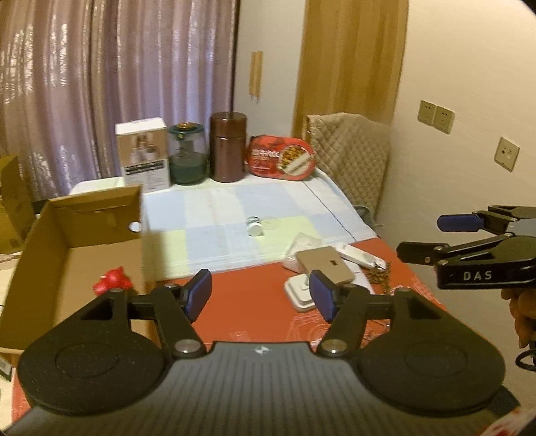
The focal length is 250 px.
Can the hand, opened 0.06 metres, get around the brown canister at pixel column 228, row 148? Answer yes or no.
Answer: No.
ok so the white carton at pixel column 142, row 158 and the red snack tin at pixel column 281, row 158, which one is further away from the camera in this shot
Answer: red snack tin
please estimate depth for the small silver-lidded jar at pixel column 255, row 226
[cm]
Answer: 53.5
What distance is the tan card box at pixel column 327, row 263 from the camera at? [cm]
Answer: 44.0
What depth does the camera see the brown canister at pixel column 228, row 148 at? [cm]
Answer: 68.9
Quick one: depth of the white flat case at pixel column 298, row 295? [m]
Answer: 0.386
